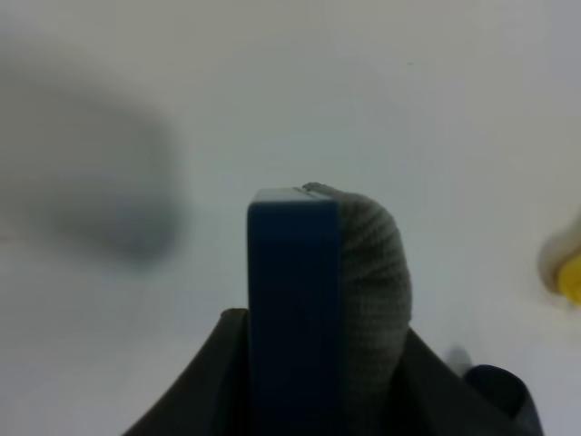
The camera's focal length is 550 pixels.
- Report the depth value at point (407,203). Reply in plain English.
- Looking through the camera, point (407,203) is about 303 mm away.
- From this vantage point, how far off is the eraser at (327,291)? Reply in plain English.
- Seen from the camera, the eraser at (327,291) lies at a depth of 81 mm.
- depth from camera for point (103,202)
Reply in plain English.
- In camera coordinates, point (103,202) has a depth of 200 mm.
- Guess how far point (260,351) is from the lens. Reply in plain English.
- Looking through the camera, point (260,351) is about 82 mm away.
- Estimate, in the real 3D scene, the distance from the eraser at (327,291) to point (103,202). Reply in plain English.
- Measured point to point, the eraser at (327,291) and point (103,202) are 140 mm apart.
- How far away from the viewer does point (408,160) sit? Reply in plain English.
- The range from the camera to point (408,160) is 304 mm.
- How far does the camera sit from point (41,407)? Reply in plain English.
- The camera is separated from point (41,407) by 187 mm.
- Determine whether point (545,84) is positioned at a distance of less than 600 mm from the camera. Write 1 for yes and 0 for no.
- 1
